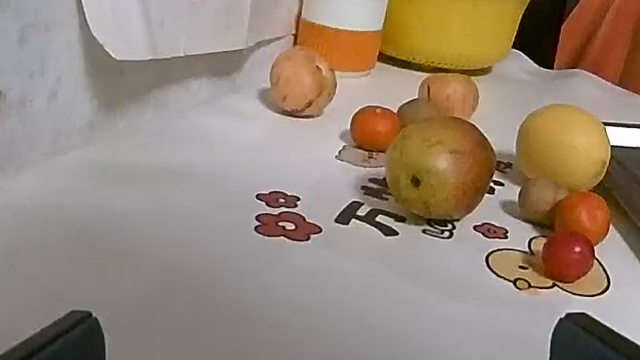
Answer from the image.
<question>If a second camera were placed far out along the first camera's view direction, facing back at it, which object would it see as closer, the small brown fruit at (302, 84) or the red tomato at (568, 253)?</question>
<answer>the small brown fruit</answer>
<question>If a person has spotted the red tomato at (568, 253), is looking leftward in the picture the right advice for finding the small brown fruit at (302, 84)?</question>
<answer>yes</answer>
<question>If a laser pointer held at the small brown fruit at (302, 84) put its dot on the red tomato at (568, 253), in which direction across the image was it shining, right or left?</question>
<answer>right</answer>
